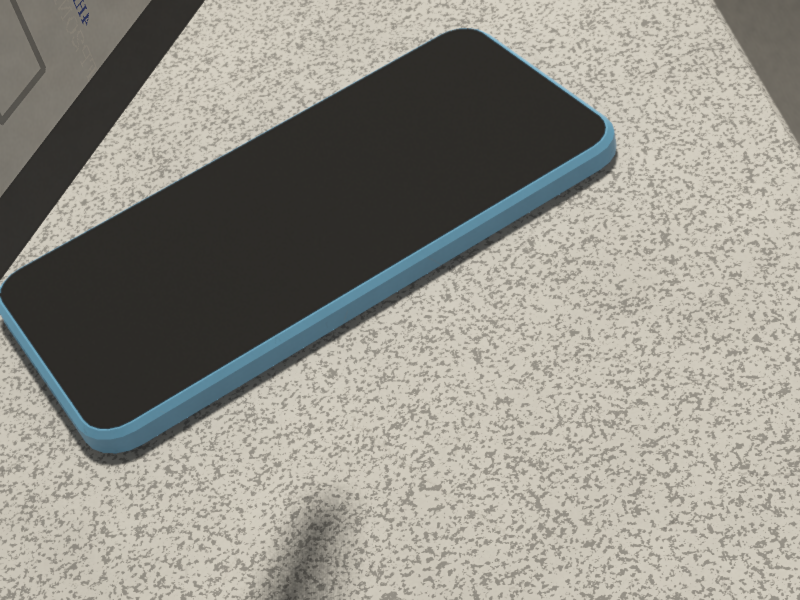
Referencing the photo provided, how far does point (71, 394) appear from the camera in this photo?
38.7cm

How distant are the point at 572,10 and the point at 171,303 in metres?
0.153

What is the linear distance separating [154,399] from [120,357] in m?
0.019

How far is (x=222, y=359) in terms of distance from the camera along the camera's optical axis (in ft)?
1.262

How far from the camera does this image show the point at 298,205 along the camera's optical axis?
1.377ft

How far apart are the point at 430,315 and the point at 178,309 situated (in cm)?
6.3

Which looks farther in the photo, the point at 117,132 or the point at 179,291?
the point at 117,132

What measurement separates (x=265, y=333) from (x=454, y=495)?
0.067 metres

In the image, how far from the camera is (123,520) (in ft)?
1.201

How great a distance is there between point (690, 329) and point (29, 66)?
17.7 centimetres

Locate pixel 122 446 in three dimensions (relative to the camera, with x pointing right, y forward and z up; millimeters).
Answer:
(-65, 378, -34)

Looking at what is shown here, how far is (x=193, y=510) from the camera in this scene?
1.193ft

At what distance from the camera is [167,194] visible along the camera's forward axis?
0.435 meters

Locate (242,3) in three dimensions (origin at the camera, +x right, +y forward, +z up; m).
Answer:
(-0.050, 0.510, 0.094)

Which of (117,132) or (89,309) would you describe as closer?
(89,309)

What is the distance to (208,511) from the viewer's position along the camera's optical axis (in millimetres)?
363

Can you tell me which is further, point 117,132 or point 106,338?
point 117,132

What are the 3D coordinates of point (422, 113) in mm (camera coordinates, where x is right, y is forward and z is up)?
(6, 436, 51)

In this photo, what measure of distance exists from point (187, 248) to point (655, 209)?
0.120 m

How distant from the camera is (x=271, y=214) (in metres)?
0.419

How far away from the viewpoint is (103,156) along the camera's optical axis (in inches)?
18.41
